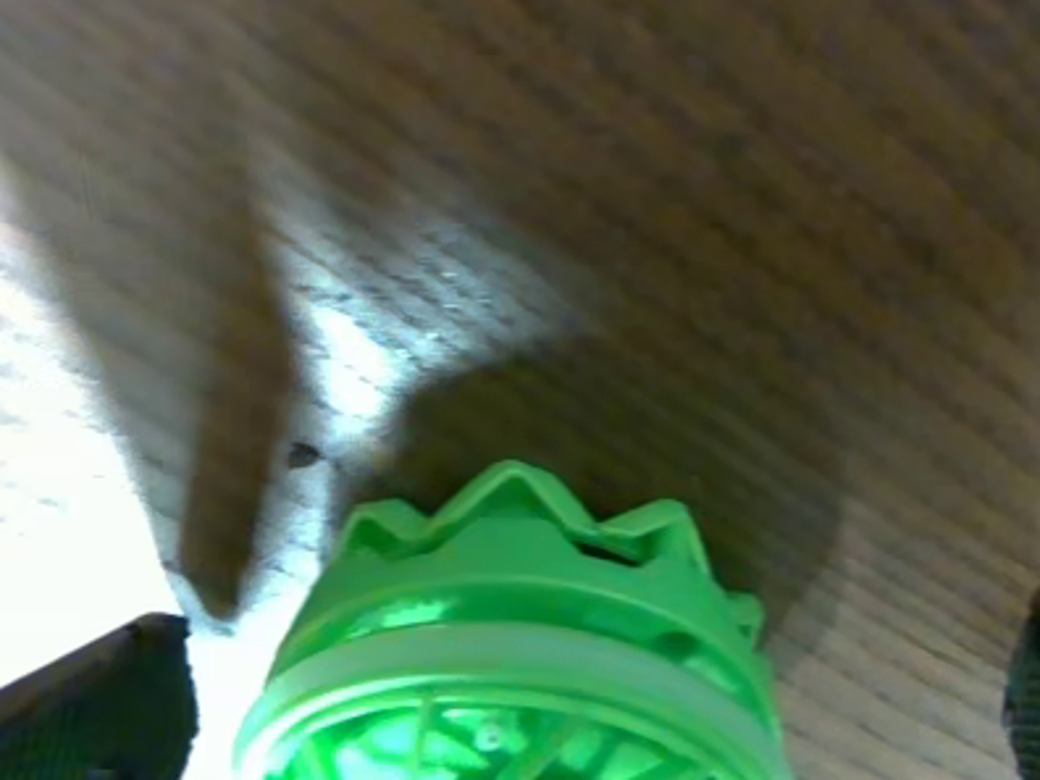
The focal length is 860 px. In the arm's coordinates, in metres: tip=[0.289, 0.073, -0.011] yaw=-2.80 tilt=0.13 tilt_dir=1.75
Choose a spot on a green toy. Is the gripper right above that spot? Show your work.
Green toy: pixel (513, 673)
Going straight down, the gripper lands at: (581, 663)
Gap right in the image ≈ -0.004 m
Gap up in the image ≈ 0.021 m
Image right, in the arm's axes = (cos(yaw), sin(yaw)) = (cos(-2.80), sin(-2.80)) = (-0.942, -0.335)
Image up, in the arm's axes = (-sin(yaw), cos(yaw)) = (0.335, -0.942)
Move = gap right × image right + gap up × image up = -0.004 × (-0.942, -0.335) + 0.021 × (0.335, -0.942) = (0.011, -0.018) m
Goal = tip + move = (0.289, 0.073) + (0.011, -0.018) = (0.300, 0.055) m
Distance to move = √(0.011² + (-0.018)²) = 0.021 m
Lined up (within 0.02 m)? 0.021 ≥ 0.02, so no
